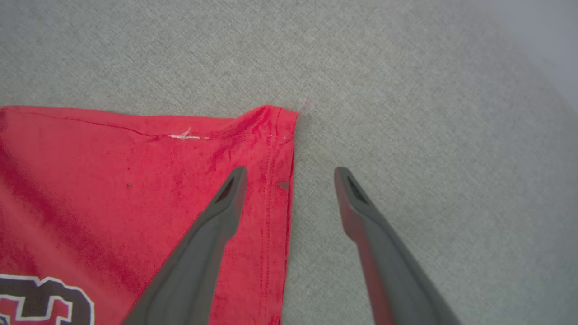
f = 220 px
| the spot at (322, 108) to the garment at pixel (112, 180) dist | 16.2 centimetres |
| the garment at pixel (112, 180) distance from viewpoint | 15.6 centimetres |
| viewer distance to the spot at (229, 231) | 8.4 centimetres |
| depth to the spot at (49, 110) | 15.2 centimetres |
| camera depth of the spot at (180, 123) | 15.7 centimetres |
| straight-line distance the spot at (180, 123) to the spot at (229, 231) | 10.6 centimetres |
| the spot at (199, 120) distance from viewpoint | 15.9 centimetres |
| the spot at (81, 251) to the spot at (199, 120) straight line | 13.0 centimetres |
